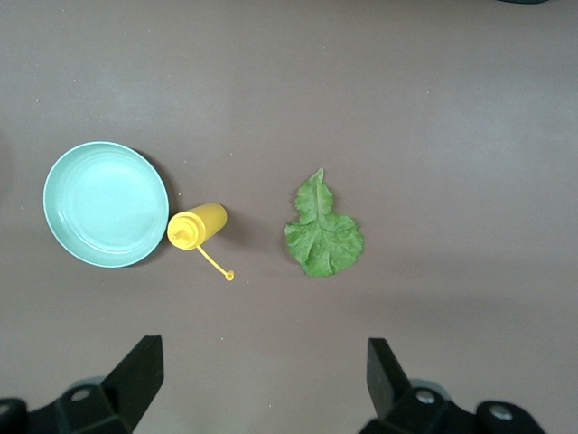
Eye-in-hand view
With col = 1 - int(2 * x / width), which index would the yellow squeeze bottle located at (191, 226) get, column 0 or column 1?
[1] column 0
[2] column 1
-> 2
For an observer opposite the camera and looking at it, does the green lettuce leaf located at (326, 240) appear to the left of the yellow squeeze bottle located at (191, 226)?
[1] yes
[2] no
-> 1
From the camera's view, to which side is the green lettuce leaf located at (326, 240) displaced from the gripper, right or left?
[1] left
[2] right
-> 2
